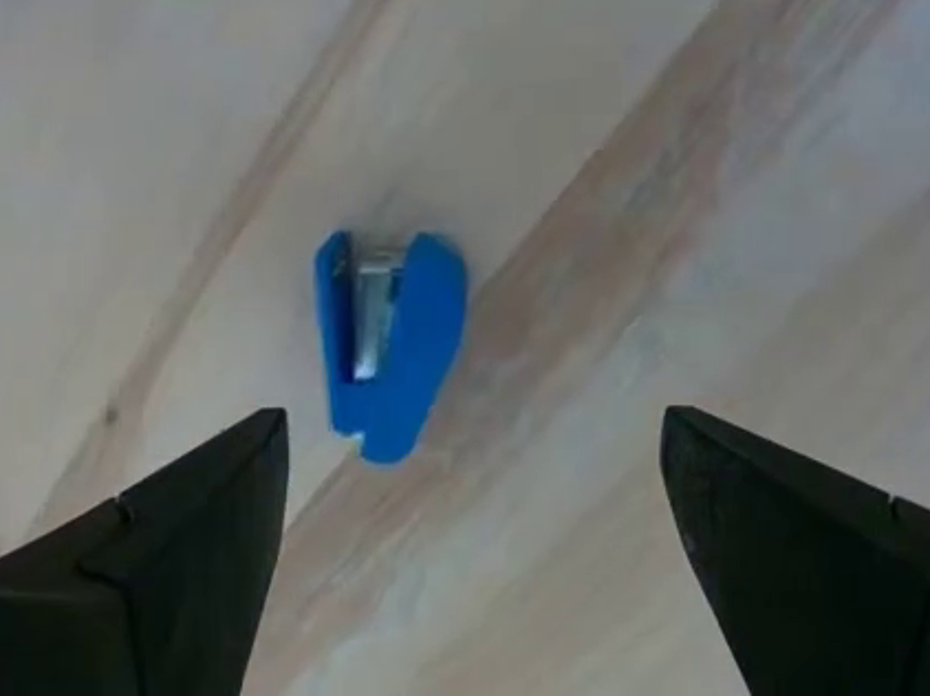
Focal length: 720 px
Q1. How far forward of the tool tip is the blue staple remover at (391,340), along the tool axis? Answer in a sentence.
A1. The approach depth from the fingertips to the blue staple remover at (391,340) is about 2.6 cm.

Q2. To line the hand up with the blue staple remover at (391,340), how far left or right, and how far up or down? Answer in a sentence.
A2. To face the blue staple remover at (391,340) head-on, the hand should translate 1.3 cm to the left and 0.4 cm up.

